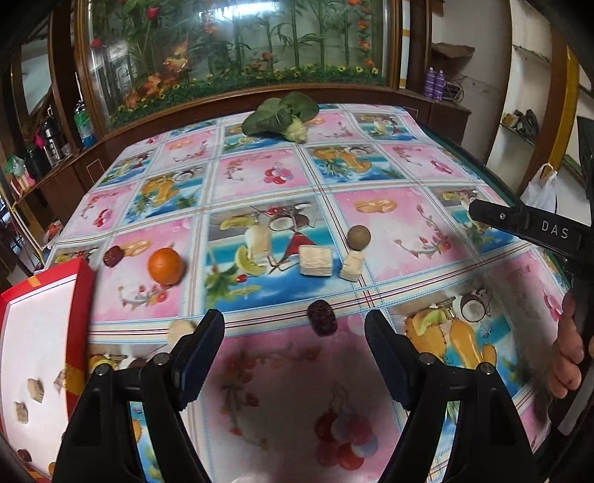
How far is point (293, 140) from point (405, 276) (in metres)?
0.311

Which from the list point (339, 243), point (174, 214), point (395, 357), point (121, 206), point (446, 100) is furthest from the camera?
point (446, 100)

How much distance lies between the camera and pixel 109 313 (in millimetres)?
168

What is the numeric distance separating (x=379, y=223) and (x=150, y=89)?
53.47 inches

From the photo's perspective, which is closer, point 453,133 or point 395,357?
point 395,357

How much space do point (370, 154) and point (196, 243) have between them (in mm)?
304

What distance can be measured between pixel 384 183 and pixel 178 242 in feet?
0.871

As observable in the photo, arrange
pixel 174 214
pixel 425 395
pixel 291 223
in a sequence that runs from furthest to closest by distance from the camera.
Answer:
pixel 174 214 → pixel 291 223 → pixel 425 395

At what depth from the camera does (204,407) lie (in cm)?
12.2

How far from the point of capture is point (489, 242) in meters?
0.210

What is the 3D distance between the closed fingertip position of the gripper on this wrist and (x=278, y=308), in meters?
0.046

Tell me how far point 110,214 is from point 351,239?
0.355 meters

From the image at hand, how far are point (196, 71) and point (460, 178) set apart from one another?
1310mm

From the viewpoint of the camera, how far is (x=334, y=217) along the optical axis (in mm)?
240

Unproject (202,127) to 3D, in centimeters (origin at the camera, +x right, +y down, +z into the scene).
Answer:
(-21.7, -29.0, 44.8)

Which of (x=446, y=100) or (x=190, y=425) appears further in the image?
(x=446, y=100)

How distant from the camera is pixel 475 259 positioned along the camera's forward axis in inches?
7.66

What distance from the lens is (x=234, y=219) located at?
0.244 meters

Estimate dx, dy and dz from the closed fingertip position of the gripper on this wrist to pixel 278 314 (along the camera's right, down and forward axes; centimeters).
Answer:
(-1.2, 1.4, 4.0)

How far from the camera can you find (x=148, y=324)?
0.537 ft

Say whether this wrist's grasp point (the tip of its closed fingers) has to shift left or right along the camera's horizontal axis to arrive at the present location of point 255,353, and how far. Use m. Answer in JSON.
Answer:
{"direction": "left", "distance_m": 0.027}

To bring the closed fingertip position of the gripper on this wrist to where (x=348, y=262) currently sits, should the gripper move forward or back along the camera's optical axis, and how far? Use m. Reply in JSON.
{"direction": "forward", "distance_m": 0.046}

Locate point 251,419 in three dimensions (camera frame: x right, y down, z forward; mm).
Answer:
(-28, 109, 118)

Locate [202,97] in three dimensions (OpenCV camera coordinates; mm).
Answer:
(-501, -834, 964)

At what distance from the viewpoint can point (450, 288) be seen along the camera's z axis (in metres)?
0.175

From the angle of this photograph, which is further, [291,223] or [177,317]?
[291,223]

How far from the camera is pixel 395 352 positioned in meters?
0.076
